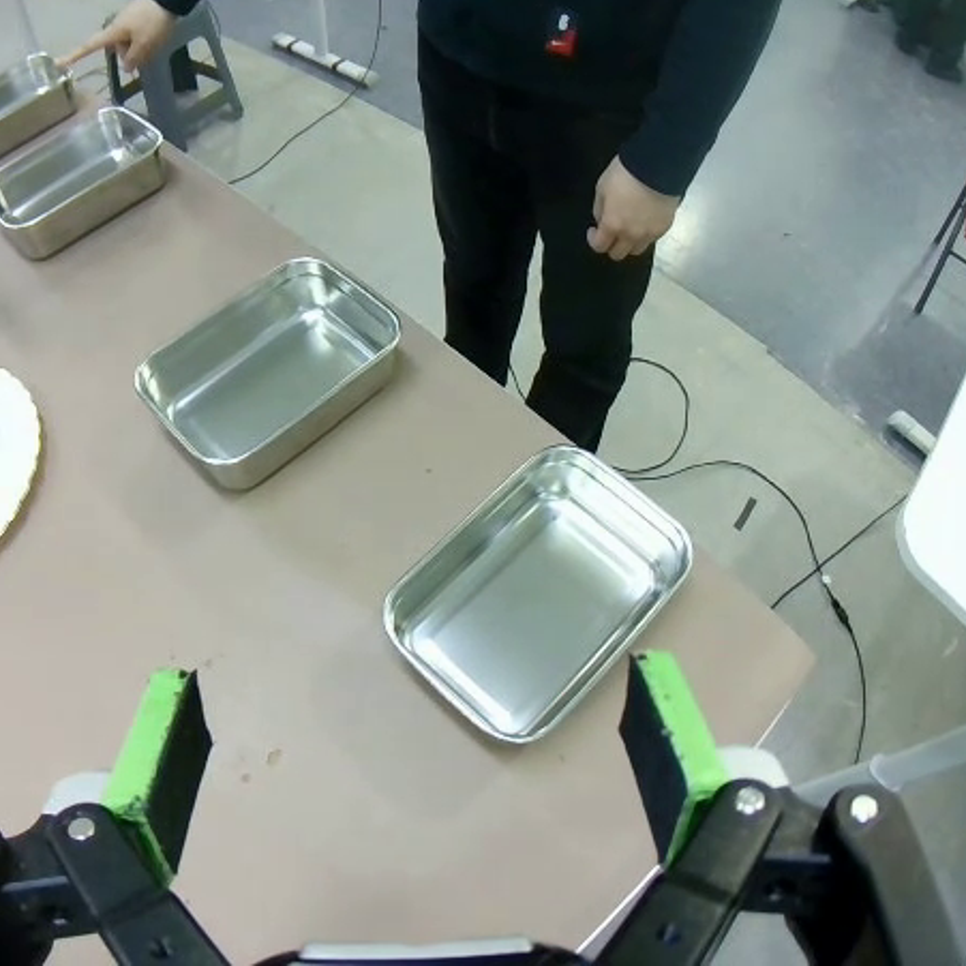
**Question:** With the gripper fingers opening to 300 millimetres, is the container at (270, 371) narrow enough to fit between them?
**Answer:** Yes

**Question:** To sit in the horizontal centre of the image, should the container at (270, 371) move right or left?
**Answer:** Right

